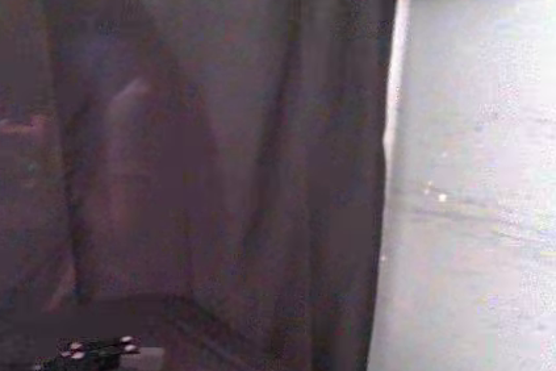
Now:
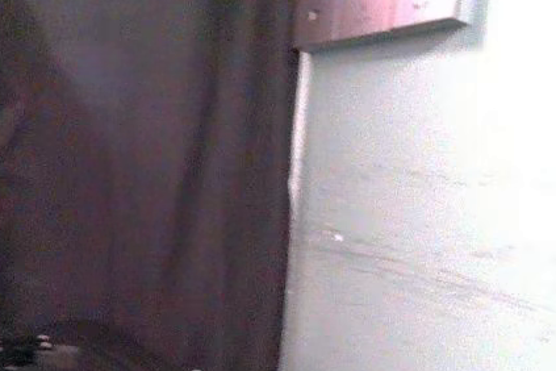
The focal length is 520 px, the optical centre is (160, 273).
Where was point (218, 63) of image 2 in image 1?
[301, 6]
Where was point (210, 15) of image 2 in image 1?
out of view
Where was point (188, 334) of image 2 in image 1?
[271, 304]
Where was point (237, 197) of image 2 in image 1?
[323, 157]
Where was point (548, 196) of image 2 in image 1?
out of view
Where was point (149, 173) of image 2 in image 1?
[225, 135]
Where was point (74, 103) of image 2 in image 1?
[142, 65]
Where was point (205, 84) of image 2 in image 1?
[286, 31]
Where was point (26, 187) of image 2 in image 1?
[98, 159]
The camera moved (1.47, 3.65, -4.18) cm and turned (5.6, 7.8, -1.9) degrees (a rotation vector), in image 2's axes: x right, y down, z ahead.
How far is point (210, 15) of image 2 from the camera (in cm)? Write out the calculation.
Match in image 1: out of view, so can't triangulate
Depth ≈ 83.3 cm
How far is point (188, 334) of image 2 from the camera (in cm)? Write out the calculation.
Match in image 1: (271, 304)
Lens distortion: small
Corrected for the turn = (271, 304) rotated by (-5.6, -7.8, 1.9) degrees = (197, 357)
Disparity in y = 357 − 334 = 23 px
Pixels from centre = 357 − 273 = 84 px
Depth = (focal length × move down − pixels from centre × move ahead) / disparity = (520 × 3.65 − 84 × (-4.18)) / 23 = (1898 − (-351.12)) / 23 = 2249.12 / 23 = 97.8 cm
